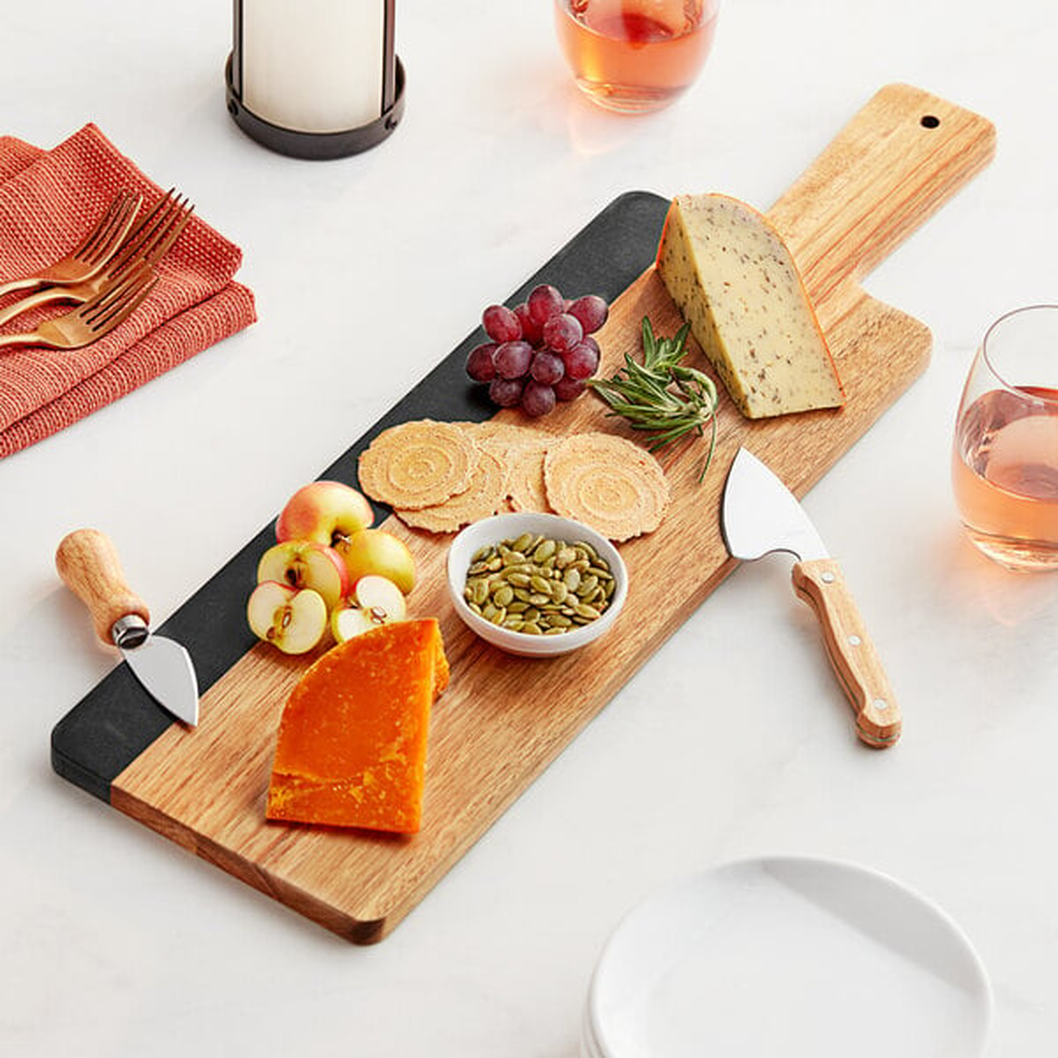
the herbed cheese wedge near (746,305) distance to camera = 138 cm
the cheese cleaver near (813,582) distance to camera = 126 cm
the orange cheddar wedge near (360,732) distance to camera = 116 cm
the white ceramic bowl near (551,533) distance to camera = 125 cm
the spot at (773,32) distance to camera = 165 cm
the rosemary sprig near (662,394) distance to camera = 133 cm
